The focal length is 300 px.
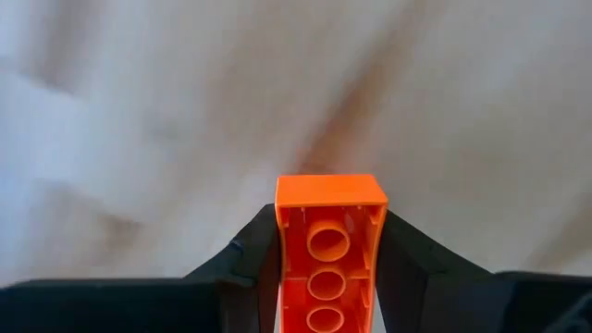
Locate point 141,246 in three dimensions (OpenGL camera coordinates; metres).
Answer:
(-0.068, -0.034, -0.130)

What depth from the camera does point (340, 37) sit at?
0.309ft

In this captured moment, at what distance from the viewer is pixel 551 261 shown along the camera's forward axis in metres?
0.114

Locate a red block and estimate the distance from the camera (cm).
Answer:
[330, 245], 8.9 cm

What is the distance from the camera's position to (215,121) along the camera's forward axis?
107mm

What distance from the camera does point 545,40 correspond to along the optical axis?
0.292ft

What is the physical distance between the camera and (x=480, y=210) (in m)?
0.110

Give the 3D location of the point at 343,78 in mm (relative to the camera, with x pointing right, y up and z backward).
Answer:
(15, 30, -98)

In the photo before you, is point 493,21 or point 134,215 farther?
point 134,215

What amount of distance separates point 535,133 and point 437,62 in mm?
41

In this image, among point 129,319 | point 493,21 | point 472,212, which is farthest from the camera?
point 472,212

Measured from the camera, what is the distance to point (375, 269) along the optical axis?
0.090m

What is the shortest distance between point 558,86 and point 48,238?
206 mm

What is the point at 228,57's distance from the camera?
99 millimetres

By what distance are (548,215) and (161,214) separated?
0.487 feet

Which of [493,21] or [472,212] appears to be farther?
[472,212]

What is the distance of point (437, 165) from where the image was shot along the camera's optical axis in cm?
10.5
